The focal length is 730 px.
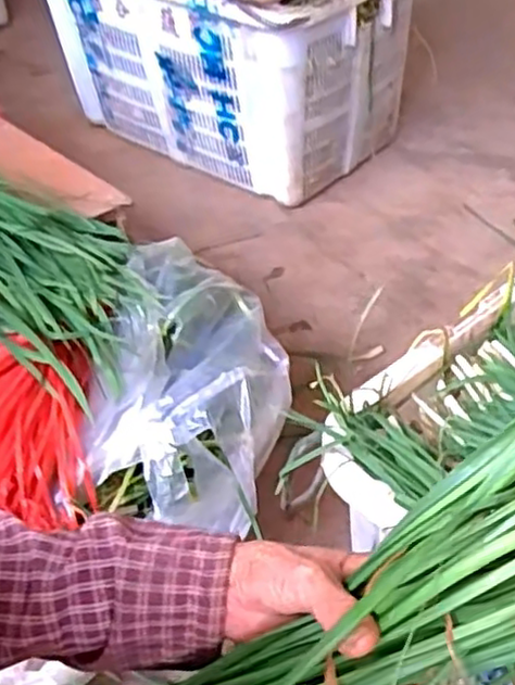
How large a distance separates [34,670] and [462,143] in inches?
58.95

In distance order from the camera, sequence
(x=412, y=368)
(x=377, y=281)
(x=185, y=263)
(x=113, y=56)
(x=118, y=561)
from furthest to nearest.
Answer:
(x=113, y=56) → (x=377, y=281) → (x=185, y=263) → (x=412, y=368) → (x=118, y=561)

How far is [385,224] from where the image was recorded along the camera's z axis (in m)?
1.55

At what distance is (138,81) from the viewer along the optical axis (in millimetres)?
1618

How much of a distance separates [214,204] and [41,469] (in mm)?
911

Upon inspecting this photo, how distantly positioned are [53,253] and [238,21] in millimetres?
615

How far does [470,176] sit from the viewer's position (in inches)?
66.69

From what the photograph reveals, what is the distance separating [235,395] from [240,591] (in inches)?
18.82

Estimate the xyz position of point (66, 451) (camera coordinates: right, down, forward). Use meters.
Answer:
(-0.199, 0.120, 0.813)

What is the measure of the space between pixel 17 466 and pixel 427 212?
3.537 feet

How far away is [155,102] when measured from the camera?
1.62m

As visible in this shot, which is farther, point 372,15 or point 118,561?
point 372,15

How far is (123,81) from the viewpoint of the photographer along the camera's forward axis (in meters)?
1.65

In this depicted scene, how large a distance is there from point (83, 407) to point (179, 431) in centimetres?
11.8

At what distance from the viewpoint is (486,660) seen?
11.60 inches

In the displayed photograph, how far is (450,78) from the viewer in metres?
1.98

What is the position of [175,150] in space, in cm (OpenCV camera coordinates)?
(-15.3, -37.4, 167.4)

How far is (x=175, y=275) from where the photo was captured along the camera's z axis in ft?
3.11

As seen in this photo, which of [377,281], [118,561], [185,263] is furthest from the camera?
[377,281]

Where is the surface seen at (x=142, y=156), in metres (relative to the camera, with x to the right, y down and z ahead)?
(-0.232, -0.380, 1.774)

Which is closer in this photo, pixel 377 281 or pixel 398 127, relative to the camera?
pixel 377 281

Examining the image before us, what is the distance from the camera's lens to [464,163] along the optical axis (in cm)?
174.3

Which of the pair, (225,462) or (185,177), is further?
(185,177)
